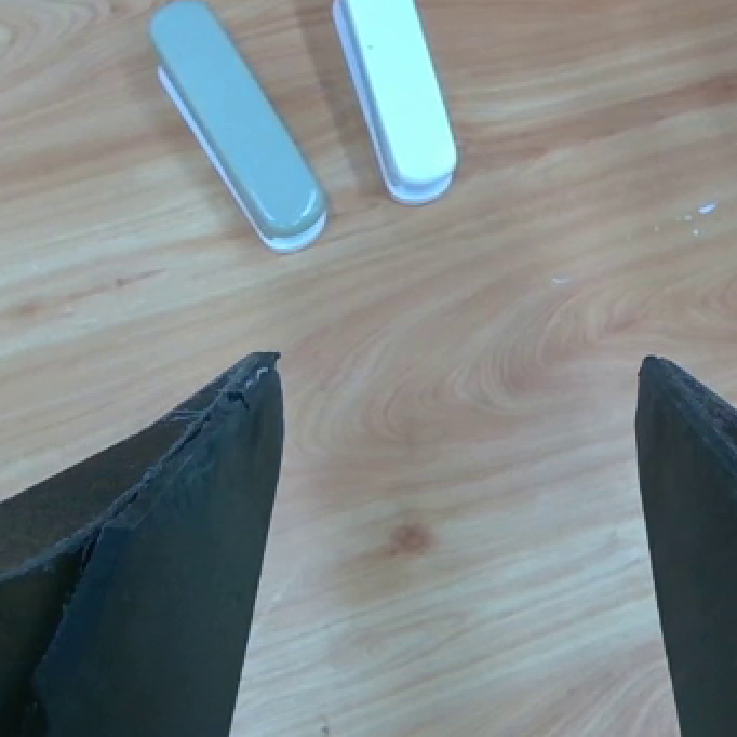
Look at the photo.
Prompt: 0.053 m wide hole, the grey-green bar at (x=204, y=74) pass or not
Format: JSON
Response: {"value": true}

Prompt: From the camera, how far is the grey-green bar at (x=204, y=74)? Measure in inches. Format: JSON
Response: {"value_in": 14.4}

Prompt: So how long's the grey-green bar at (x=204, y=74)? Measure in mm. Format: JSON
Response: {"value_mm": 107}

